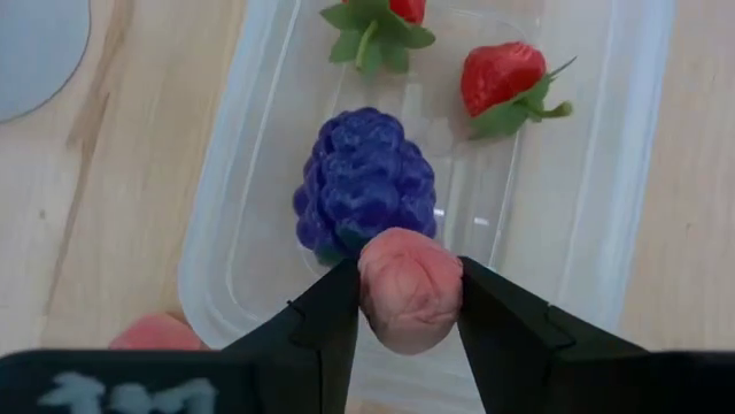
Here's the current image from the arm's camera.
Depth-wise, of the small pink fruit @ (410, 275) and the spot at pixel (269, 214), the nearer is the small pink fruit @ (410, 275).
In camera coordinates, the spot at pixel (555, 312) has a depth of 0.07 m.
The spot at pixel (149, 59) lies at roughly 0.17 m from the camera.
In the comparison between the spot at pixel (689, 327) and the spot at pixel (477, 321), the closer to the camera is the spot at pixel (477, 321).
